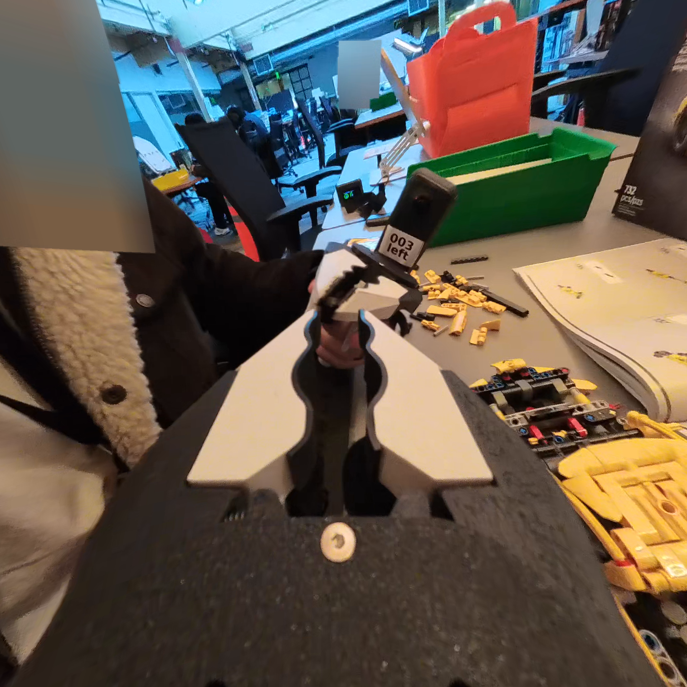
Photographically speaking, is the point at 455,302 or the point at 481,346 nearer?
the point at 481,346

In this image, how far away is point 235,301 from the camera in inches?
15.26

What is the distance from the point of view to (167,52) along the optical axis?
16.169ft

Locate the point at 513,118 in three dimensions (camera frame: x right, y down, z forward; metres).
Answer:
(0.493, -0.651, 0.836)

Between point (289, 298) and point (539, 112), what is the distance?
62.05 inches

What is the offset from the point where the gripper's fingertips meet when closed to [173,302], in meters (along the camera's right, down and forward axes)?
(-0.179, -0.029, 0.153)

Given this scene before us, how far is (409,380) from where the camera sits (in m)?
0.090

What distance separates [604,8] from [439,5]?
3685 millimetres

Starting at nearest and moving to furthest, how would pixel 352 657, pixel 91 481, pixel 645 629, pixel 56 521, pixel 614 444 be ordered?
pixel 352 657 < pixel 645 629 < pixel 614 444 < pixel 56 521 < pixel 91 481

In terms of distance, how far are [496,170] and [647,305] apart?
418 millimetres

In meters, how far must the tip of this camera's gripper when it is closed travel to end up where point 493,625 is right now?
0.126

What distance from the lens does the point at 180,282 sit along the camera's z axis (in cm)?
33.3

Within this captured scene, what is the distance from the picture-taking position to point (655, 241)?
1.250 feet

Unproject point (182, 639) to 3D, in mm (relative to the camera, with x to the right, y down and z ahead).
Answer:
(-22, 41, 40)

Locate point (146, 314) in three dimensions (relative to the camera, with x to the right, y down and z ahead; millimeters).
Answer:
(-184, -27, 269)

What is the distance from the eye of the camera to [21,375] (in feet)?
0.637

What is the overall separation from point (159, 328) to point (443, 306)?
33.4 cm

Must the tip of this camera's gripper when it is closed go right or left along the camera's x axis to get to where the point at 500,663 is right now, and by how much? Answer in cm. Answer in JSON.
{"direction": "right", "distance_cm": 2.1}

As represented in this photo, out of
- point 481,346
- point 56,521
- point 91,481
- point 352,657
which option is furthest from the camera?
point 481,346

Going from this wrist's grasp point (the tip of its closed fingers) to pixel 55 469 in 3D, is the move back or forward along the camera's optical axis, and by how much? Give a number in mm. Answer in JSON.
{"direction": "forward", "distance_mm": 55}

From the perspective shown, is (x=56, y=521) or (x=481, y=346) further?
(x=481, y=346)

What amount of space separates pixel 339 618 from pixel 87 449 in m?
0.276

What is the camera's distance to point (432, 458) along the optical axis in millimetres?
68

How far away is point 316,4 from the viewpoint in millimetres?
4590

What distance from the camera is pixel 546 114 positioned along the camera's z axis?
1.224m

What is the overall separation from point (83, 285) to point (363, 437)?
0.251 m

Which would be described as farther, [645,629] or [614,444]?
[614,444]
